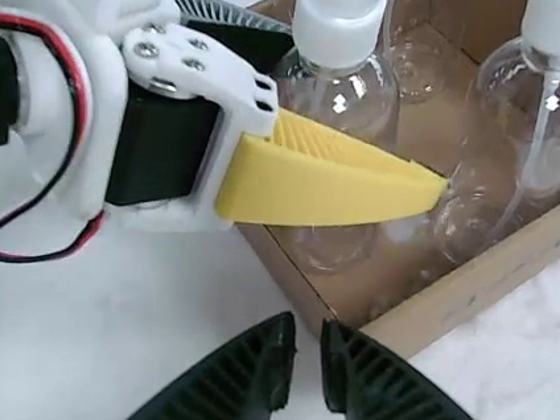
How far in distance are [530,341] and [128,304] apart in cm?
16.9

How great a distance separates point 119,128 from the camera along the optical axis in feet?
0.424

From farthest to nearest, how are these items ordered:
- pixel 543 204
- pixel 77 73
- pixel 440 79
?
pixel 440 79, pixel 543 204, pixel 77 73

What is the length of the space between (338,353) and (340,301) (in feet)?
0.441

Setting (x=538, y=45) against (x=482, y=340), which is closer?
(x=538, y=45)

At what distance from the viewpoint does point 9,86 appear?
12.6 cm

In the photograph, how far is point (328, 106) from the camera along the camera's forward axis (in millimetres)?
179

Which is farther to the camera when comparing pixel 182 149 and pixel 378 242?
pixel 378 242

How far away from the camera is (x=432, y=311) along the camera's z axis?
210 mm

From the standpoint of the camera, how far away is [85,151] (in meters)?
0.129

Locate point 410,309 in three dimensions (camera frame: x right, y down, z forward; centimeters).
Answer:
(4.4, 3.4, 19.8)

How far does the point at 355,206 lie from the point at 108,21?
7.3 cm

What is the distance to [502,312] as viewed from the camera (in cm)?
24.3

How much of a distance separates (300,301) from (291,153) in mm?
103

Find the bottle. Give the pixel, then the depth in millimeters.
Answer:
(344, 66), 169 millimeters

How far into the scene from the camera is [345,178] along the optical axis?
15.2cm

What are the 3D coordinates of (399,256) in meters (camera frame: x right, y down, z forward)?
(0.053, 0.021, 0.263)

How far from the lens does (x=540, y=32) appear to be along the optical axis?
0.510ft
